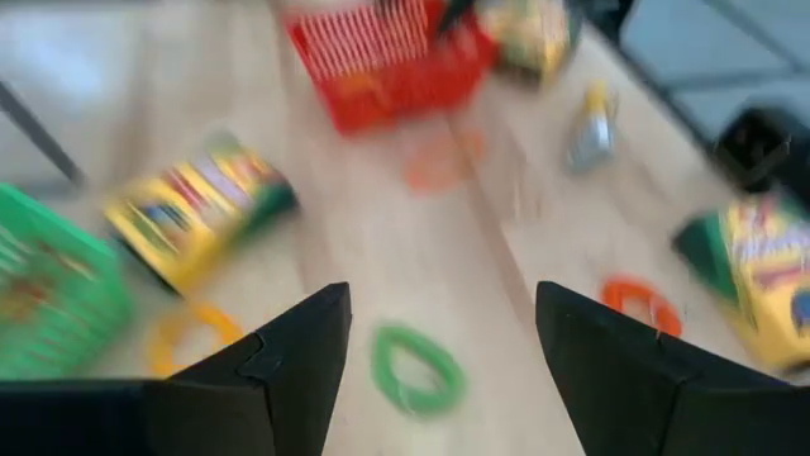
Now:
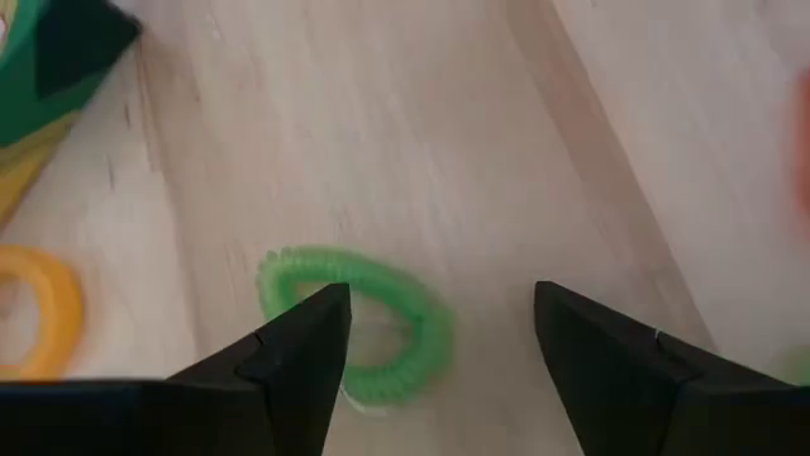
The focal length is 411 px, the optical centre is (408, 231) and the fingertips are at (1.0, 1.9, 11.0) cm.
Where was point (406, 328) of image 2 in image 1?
[442, 379]
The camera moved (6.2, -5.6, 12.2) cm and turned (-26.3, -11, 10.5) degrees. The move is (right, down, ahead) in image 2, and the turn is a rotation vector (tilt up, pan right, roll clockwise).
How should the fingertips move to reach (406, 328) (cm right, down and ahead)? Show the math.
Same point in image 1: (442, 379)
Lens distortion: small
With the camera's turn undone = (442, 379) rotated by (26.3, 11, -10.5) degrees = (530, 171)
Disparity in y = 171 - 328 = -157 px
Pixels from centre = 171 - 231 = -60 px
Depth = (focal length * move down - pixels from centre * move ahead) / disparity = (411 * (-5.6) - (-60) * 12.2) / (-157) = (-2301.6 - (-732)) / (-157) = -1569.6 / (-157) = 10.0 cm
Right of the camera = (x - centre x) * depth / focal length = (406 - 408) * 10.0 / 411 = 0.0 cm
Down from the camera = (y - centre y) * depth / focal length = (328 - 231) * 10.0 / 411 = 2.4 cm
Offset = (right, down, depth) - fingertips = (0.0, 2.4, 10.0) - (1.0, 1.9, 11.0) = (-1.0, 0.5, -1.0) cm
Between the fingers? yes
